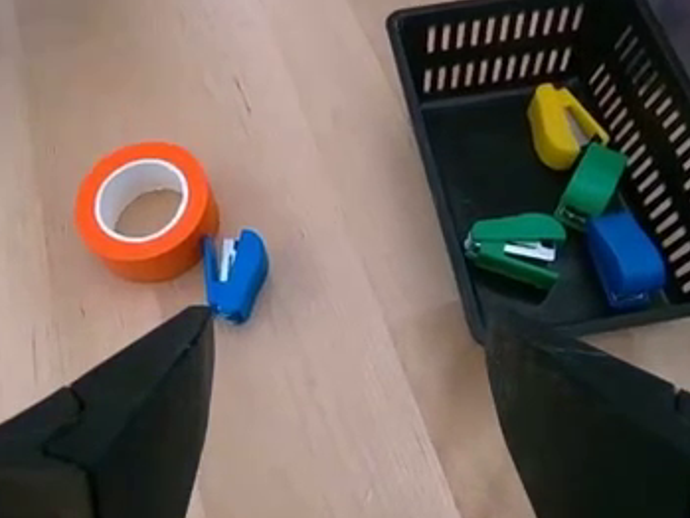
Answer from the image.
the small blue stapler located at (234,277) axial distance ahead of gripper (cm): 15
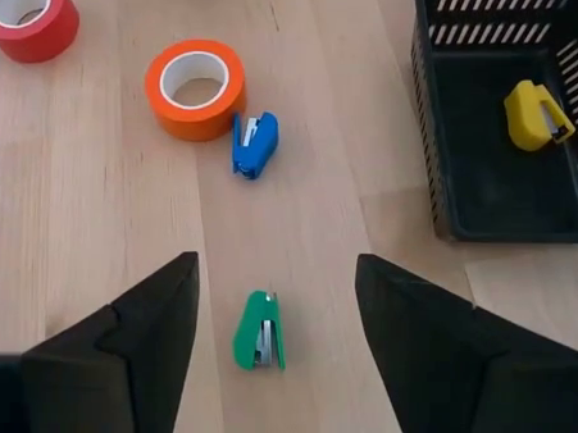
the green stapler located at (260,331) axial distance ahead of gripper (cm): 7
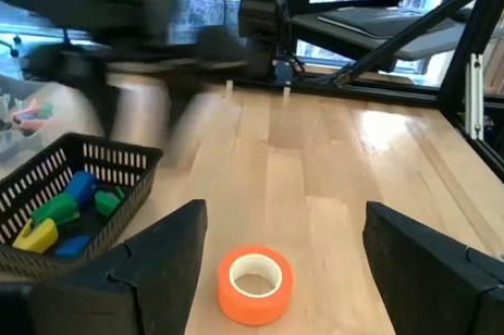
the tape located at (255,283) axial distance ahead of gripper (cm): 15
